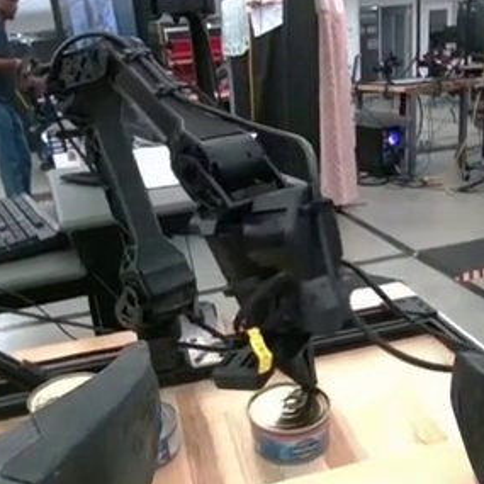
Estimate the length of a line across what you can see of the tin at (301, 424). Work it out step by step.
True size ≈ 7.7 cm
Opposite edges: (252, 424), (328, 424)
Apparent size = 328 - 252 = 76 px
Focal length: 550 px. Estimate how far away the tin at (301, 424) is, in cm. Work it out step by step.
Distance from the camera = focal length × true size / apparent size = 550 × 7.7 / 76 = 55.7 cm
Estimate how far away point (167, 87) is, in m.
0.554
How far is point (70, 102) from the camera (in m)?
0.617
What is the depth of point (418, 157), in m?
5.423
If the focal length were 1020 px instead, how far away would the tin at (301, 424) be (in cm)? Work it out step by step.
Distance from the camera = focal length × true size / apparent size = 1020 × 7.7 / 76 = 103.3 cm
